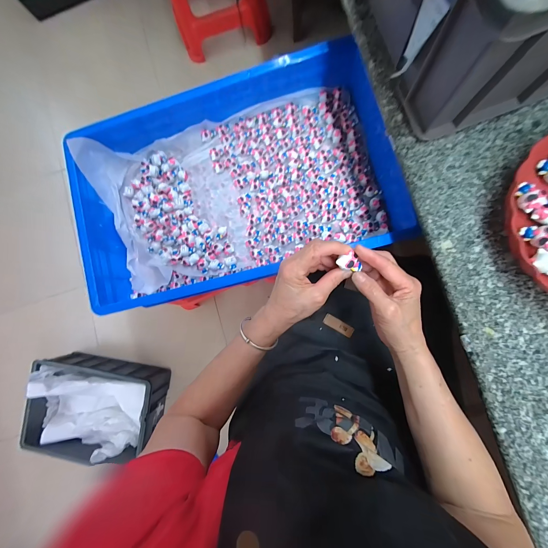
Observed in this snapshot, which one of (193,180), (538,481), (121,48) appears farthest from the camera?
(121,48)

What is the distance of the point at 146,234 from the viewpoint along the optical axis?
60.0 cm

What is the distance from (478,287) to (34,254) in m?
1.951

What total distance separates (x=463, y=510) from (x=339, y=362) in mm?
215

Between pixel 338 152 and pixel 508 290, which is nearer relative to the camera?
pixel 508 290

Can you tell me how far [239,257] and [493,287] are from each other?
0.450 metres

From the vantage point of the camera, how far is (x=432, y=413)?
28.3 centimetres

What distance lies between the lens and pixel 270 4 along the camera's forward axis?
103.2 cm

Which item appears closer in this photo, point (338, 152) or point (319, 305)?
point (319, 305)

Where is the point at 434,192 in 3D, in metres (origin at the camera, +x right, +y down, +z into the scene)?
(0.215, -0.109, 0.333)

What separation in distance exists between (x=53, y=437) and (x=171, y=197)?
49.06 inches

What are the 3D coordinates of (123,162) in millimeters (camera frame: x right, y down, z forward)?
(-366, -272, 606)

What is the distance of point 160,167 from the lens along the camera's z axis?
595 millimetres

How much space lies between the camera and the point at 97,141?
54.9 cm

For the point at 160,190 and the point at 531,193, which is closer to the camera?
the point at 531,193

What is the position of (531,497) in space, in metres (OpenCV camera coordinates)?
(0.306, 0.266, 0.296)

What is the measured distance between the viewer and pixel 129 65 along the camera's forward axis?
1224 millimetres

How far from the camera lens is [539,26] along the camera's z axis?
0.195m

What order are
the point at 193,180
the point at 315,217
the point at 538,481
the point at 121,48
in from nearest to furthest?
the point at 538,481 → the point at 315,217 → the point at 193,180 → the point at 121,48

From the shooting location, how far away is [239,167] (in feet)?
1.918

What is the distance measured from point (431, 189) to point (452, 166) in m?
0.040

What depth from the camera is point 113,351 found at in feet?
3.952

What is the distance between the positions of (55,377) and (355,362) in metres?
1.293
